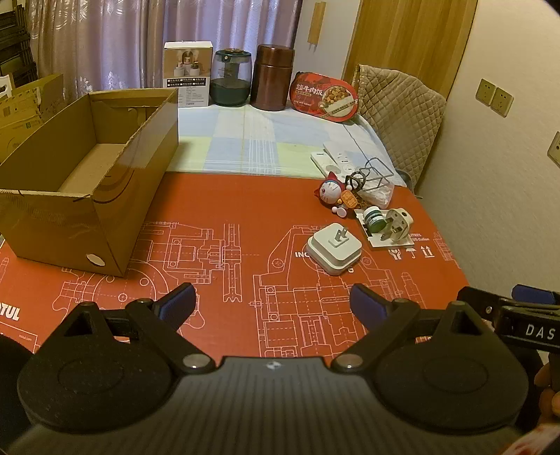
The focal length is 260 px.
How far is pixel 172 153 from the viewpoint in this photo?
1.537 feet

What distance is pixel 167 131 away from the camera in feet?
1.348

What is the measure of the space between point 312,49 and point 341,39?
315 millimetres

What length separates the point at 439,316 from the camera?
0.078 m

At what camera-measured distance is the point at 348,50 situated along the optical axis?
2.334ft

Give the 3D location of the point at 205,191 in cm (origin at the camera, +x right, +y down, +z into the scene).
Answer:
(-11.5, -5.2, 42.4)

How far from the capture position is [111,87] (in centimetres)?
131.7

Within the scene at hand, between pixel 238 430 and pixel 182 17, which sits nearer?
pixel 238 430

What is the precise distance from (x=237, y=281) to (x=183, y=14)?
155.8 centimetres

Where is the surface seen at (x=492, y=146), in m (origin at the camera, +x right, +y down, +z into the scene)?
(0.784, -0.275, 0.663)

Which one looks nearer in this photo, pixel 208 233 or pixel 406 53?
pixel 208 233

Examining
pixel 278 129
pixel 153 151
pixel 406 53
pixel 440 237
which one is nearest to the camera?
pixel 153 151

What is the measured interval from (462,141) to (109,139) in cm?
116.8

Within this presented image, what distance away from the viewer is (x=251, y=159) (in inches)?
20.18

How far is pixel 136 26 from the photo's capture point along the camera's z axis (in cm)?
106.9

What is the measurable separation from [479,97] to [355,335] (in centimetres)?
99.8

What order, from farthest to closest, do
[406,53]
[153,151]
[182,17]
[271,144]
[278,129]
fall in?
[182,17], [406,53], [278,129], [271,144], [153,151]

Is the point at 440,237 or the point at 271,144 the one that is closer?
the point at 440,237

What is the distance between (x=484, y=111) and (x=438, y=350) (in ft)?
3.465

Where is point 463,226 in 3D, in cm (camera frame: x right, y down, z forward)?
(74.5, 1.4, 83.4)

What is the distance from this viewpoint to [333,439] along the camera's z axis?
0.036 m

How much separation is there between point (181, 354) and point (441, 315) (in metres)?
0.088

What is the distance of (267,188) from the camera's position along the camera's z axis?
0.457 meters
